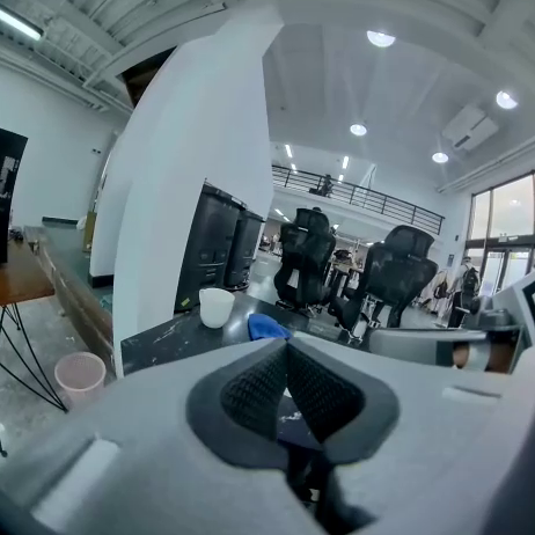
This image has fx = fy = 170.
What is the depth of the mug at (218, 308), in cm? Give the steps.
Actual span: about 7.9 cm
Opposite edges: (199, 308), (232, 308)
Span in pixels = 232 - 199 = 33 px
Distance = focal length * actual span / span in pixels = 170 * 7.9 / 33 = 40.7 cm
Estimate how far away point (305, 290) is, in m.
1.479
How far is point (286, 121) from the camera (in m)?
5.402
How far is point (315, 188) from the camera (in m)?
6.449
